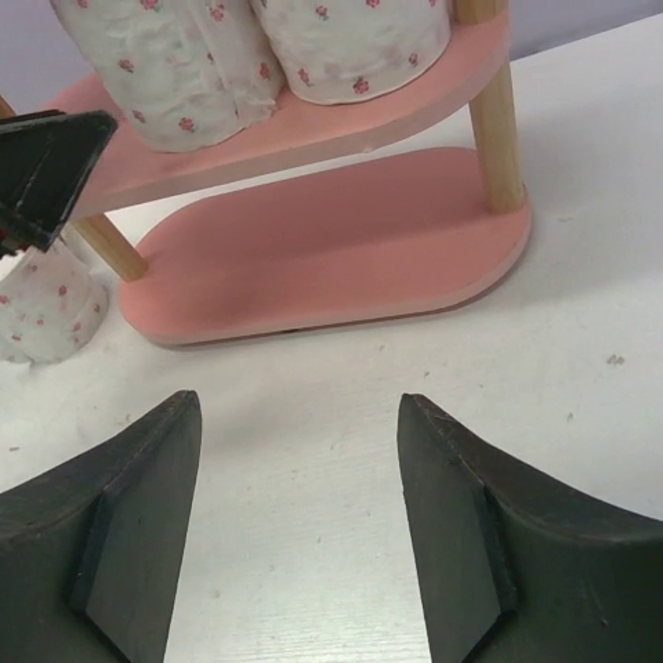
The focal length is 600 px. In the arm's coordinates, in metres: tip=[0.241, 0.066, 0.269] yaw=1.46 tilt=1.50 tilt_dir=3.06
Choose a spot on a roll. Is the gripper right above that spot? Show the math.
Roll: pixel (355, 47)
Spot straight below the gripper: (461, 611)
Gap right in the image: about 0.012 m, ignoring height (the point only appears left of the landing spot because of the viewpoint)
Gap up in the image: about 0.243 m
Image right, in the arm's axes = (cos(yaw), sin(yaw)) = (cos(1.46), sin(1.46)) = (0.111, 0.994)
Image up, in the arm's axes = (-sin(yaw), cos(yaw)) = (-0.994, 0.111)
Move = gap right * image right + gap up * image up = 0.012 * (0.111, 0.994) + 0.243 * (-0.994, 0.111) = (-0.240, 0.039) m
Target = tip + move = (0.241, 0.066) + (-0.240, 0.039) = (0.001, 0.105) m
Length of the move = sqrt((-0.240)^2 + 0.039^2) = 0.243 m
Lined up (within 0.02 m)? 0.243 >= 0.02, so no
